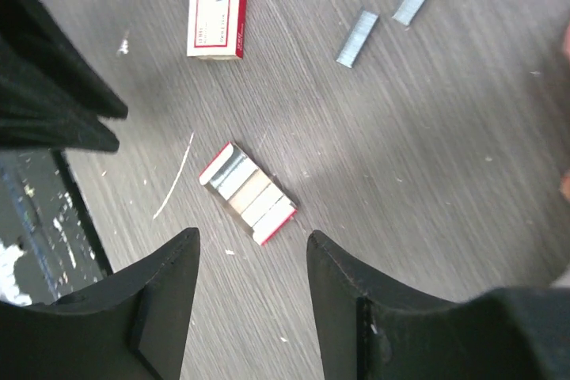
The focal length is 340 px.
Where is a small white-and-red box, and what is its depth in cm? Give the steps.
Position in the image: (216, 20)
Endpoints: (188, 28), (243, 30)
Size in pixels = √((243 - 188)² + (30 - 28)²) = 55 px
Actual size ≈ 4.1 cm
Depth = focal length · actual size / size in pixels = 340 · 4.1 / 55 = 25.3 cm
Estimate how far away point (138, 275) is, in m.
0.09
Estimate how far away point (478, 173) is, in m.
0.21
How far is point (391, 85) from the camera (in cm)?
22.3
